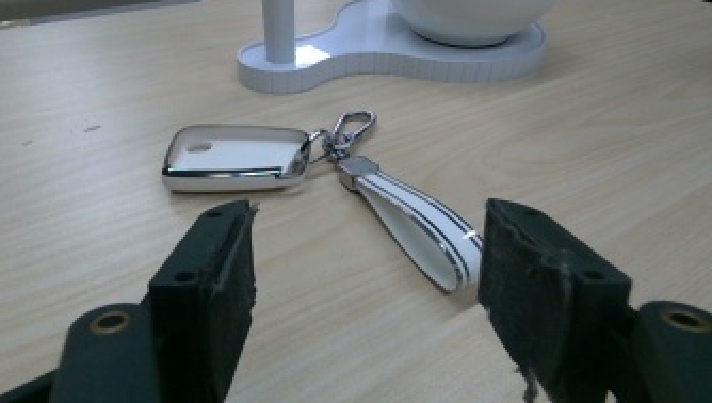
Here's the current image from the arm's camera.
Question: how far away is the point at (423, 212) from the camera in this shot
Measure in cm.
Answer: 17.7 cm

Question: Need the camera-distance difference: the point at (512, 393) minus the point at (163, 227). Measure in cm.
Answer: -4.9 cm

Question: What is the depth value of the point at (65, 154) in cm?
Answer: 23.0 cm

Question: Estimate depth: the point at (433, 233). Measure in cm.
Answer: 16.8 cm

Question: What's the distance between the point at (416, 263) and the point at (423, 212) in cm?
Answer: 2.2 cm

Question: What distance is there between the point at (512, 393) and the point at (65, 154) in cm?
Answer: 23.2 cm

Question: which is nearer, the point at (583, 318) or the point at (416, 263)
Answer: the point at (583, 318)

